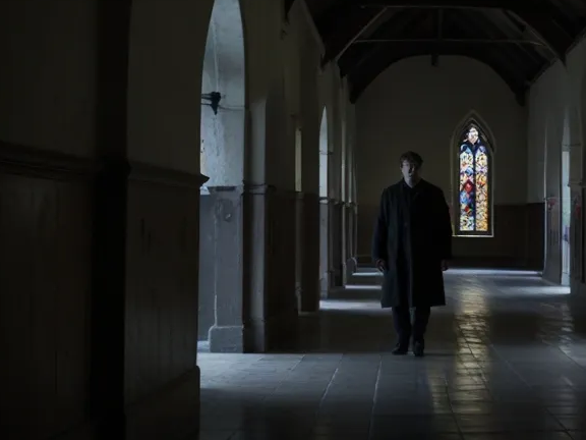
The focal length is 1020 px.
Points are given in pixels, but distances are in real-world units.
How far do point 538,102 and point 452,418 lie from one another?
16.6m

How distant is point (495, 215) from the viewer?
2427 centimetres

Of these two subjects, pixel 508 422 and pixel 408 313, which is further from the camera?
pixel 408 313

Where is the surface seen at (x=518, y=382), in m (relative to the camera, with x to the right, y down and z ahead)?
(1.49, 1.07, 6.67)

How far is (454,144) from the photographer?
2421cm

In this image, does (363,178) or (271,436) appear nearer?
(271,436)

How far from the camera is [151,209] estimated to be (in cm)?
458

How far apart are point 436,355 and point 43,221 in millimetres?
5043

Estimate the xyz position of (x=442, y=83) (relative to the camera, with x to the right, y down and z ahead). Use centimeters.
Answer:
(355, -326, 2410)

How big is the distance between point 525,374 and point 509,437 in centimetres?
217

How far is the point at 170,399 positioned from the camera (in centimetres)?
481

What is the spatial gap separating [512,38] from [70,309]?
17.1 metres

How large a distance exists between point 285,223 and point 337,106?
27.7 feet

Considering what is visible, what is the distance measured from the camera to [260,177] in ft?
28.0

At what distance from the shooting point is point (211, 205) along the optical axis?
8409 mm

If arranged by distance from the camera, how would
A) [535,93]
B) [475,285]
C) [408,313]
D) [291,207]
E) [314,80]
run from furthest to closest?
[535,93] → [475,285] → [314,80] → [291,207] → [408,313]

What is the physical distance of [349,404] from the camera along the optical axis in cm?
588

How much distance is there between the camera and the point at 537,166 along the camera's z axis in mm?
21965

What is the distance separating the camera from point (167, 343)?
191 inches

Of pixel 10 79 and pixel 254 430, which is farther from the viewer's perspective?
pixel 254 430

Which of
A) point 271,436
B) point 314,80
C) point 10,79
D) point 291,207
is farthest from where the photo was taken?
point 314,80

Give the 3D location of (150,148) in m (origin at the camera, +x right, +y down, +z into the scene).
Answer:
(-0.64, -0.32, 4.59)

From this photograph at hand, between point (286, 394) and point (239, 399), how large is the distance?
314mm
